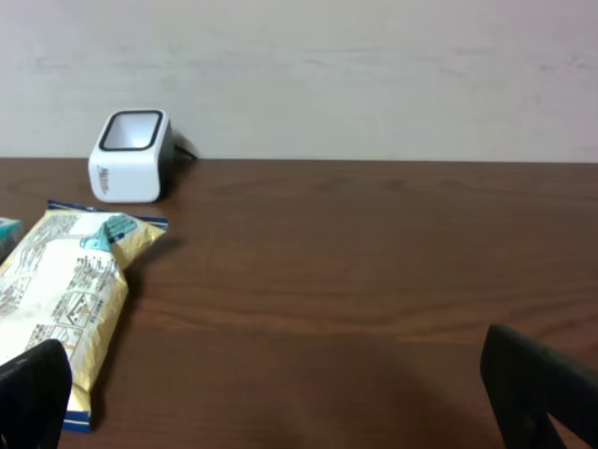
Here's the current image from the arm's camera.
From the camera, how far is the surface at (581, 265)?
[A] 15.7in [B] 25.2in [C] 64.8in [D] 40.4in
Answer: A
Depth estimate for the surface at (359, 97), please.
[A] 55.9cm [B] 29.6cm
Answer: A
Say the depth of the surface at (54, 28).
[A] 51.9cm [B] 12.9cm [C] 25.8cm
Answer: A
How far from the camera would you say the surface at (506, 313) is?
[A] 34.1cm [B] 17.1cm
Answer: A
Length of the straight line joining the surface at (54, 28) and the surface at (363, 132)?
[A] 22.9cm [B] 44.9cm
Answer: B
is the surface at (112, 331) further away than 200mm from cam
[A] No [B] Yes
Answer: B
